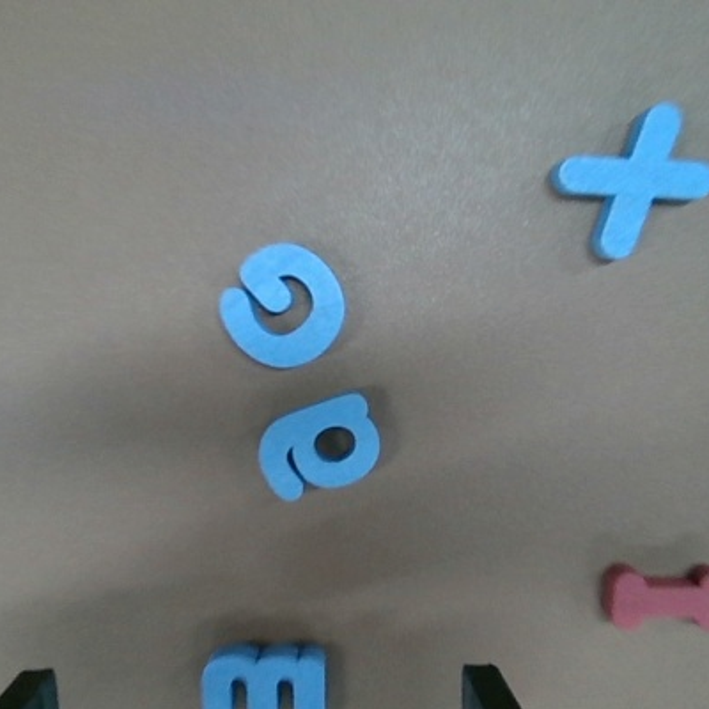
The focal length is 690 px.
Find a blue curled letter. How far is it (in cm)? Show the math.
Location: (277, 261)
Edges: (241, 264), (325, 348)
Apparent size = √((325 − 241)² + (348 − 264)²) = 119 px
Actual size ≈ 3.1 cm
Depth = focal length × actual size ÷ apparent size = 690 × 3.1 ÷ 119 = 18.0 cm
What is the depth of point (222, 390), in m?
0.189
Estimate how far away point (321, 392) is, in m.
0.188
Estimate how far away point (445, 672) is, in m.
0.202
